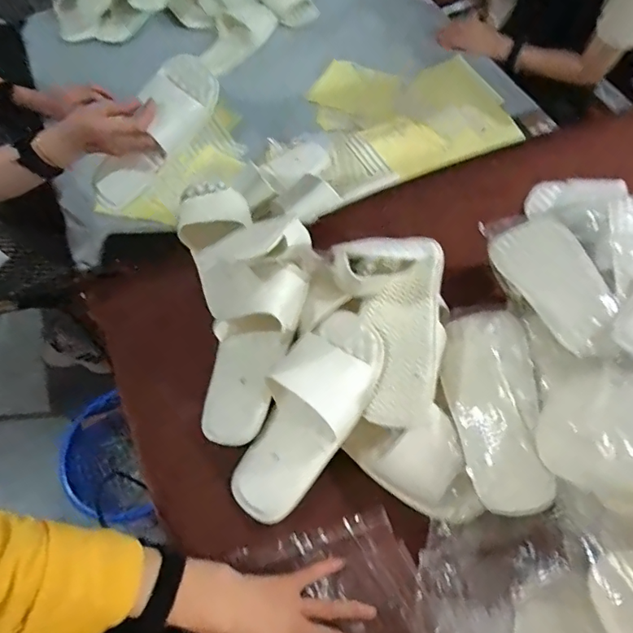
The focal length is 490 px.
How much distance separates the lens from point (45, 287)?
1.033 metres

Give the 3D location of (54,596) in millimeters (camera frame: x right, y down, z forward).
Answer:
(-185, 198, 339)

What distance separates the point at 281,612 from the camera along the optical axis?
44.4 cm

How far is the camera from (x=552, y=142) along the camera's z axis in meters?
0.891

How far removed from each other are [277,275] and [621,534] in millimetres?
437

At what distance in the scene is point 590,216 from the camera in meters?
0.662

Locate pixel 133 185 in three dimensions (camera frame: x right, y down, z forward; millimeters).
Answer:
(-279, -199, 739)

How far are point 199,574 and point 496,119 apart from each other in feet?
3.080

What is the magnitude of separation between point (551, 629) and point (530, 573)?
47mm

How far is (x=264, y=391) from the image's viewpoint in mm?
569

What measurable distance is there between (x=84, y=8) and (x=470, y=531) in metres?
1.423

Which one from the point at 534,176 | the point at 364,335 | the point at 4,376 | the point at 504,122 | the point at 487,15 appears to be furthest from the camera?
the point at 487,15

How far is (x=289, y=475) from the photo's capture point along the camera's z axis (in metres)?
0.545

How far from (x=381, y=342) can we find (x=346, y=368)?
5.7cm

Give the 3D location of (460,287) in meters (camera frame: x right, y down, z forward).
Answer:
(0.199, -0.040, 0.687)

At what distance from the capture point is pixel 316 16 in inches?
47.28

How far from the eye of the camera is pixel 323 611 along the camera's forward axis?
480 mm

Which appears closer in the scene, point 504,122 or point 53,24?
point 504,122

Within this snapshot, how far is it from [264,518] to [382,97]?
0.868 meters

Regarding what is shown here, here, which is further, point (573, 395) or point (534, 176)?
point (534, 176)

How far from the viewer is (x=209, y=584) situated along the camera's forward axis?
0.413 meters

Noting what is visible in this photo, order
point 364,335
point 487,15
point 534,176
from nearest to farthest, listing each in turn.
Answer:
point 364,335, point 534,176, point 487,15

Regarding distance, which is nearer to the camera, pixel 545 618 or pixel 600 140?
pixel 545 618
